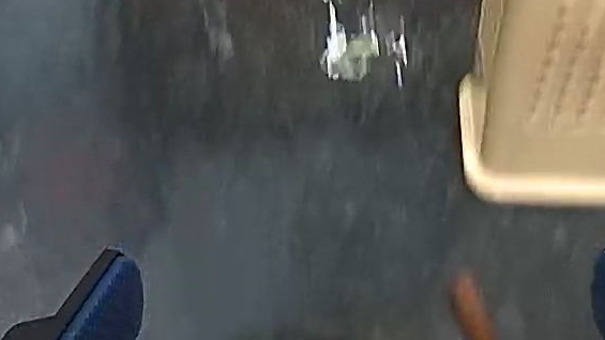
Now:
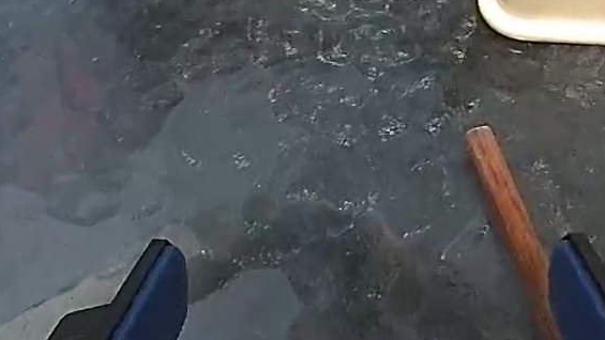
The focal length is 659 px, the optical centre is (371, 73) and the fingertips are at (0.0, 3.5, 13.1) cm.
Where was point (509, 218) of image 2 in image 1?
out of view
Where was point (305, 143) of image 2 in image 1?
[312, 267]
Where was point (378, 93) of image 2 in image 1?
[371, 220]
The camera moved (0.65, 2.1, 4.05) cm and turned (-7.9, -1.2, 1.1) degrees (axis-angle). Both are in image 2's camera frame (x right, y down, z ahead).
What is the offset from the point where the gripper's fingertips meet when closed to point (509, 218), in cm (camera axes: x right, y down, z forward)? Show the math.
In image 1: out of view, so can't triangulate
Depth ≈ 15.4 cm
Right of the camera = (x - centre x) · depth / focal length = (509 - 371) · 15.4 / 659 = 3.2 cm
Down from the camera = (y - centre y) · depth / focal length = (218 - 73) · 15.4 / 659 = 3.4 cm
Offset = (right, down, depth) - fingertips = (3.2, 3.4, 15.4) - (0.0, 3.5, 13.1) = (3.2, -0.1, 2.3) cm
If I closed now, would that point be between the fingertips? no
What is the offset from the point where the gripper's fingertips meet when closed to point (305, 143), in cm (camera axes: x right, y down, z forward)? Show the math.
In image 1: (312, 267)
Lens distortion: too large to triangulate
Depth ≈ 17.3 cm
Right of the camera = (x - centre x) · depth / focal length = (305 - 371) · 17.3 / 659 = -1.7 cm
Down from the camera = (y - centre y) · depth / focal length = (143 - 73) · 17.3 / 659 = 1.8 cm
Offset = (right, down, depth) - fingertips = (-1.7, 1.8, 17.3) - (0.0, 3.5, 13.1) = (-1.7, -1.7, 4.2) cm
If I closed now, would that point be between the fingertips? no
